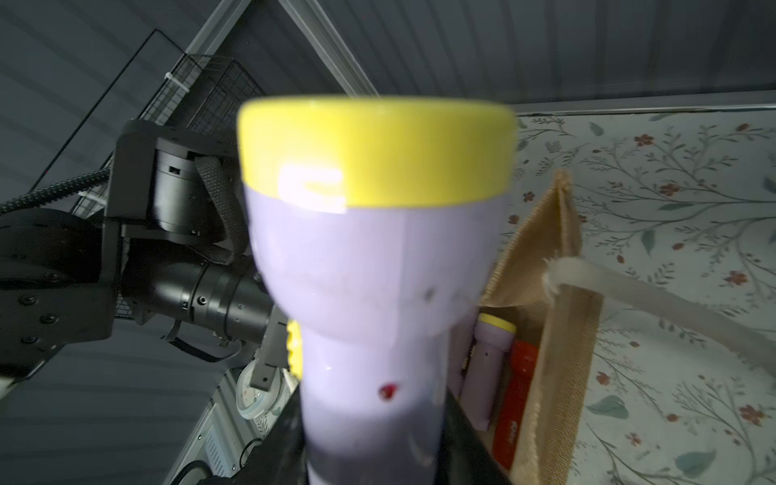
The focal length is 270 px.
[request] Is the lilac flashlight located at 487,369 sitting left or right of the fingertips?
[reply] I'm going with right.
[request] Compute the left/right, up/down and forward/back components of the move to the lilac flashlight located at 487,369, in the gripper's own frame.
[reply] Go 5.2 inches right, 7.5 inches down and 6.6 inches forward.
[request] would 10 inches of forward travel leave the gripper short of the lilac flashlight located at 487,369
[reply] no
